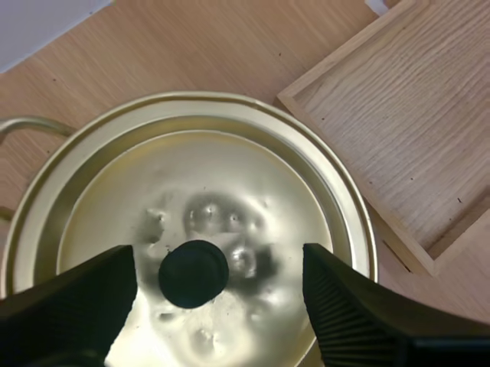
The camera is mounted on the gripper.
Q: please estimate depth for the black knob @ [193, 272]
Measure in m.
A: 0.113 m
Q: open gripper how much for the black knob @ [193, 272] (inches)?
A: 1.2 in
